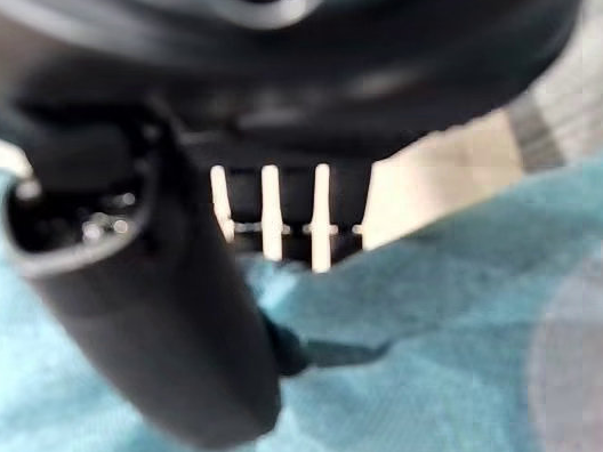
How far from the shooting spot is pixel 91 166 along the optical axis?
2.34 inches

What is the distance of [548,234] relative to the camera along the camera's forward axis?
122mm

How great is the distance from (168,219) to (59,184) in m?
0.020

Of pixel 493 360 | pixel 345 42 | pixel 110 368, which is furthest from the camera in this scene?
pixel 493 360

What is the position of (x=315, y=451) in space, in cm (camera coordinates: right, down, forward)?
(0.4, 7.2, 10.9)

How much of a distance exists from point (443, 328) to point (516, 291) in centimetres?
2.7

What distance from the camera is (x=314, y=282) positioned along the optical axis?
12.5 centimetres

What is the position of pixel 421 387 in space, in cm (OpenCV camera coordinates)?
(3.7, 5.0, 10.7)

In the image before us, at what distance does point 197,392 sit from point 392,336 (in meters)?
0.065

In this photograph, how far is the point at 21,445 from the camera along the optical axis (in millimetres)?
116

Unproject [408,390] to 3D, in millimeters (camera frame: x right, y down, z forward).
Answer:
(33, 51, 108)

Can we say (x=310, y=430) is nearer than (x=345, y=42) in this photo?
No

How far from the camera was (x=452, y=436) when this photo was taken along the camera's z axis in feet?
0.333

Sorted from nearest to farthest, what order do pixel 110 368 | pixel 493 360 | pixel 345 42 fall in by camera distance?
pixel 345 42 → pixel 110 368 → pixel 493 360

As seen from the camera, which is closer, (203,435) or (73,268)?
(73,268)

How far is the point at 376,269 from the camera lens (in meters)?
0.125

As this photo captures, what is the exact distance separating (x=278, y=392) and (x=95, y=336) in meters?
0.056

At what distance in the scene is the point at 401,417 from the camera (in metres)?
0.105

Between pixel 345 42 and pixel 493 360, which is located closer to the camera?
pixel 345 42

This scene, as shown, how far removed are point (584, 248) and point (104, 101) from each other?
0.144m

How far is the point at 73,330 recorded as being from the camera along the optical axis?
0.066 metres

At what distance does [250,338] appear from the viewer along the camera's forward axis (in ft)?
0.286

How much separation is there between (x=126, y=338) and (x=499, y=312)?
4.35 inches
